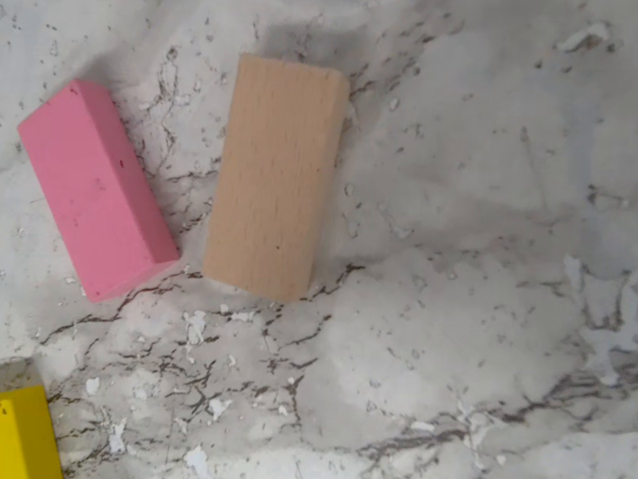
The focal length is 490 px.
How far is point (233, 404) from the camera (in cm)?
15.8
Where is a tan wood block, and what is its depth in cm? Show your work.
Position in the image: (276, 174)
Edges: (220, 169), (332, 190)
Apparent size = √((332 - 220)² + (190 - 169)²) = 114 px
True size ≈ 3.2 cm
Distance from the camera = focal length · true size / apparent size = 490 · 3.2 / 114 = 13.8 cm
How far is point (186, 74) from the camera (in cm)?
15.6
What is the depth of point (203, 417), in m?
0.162
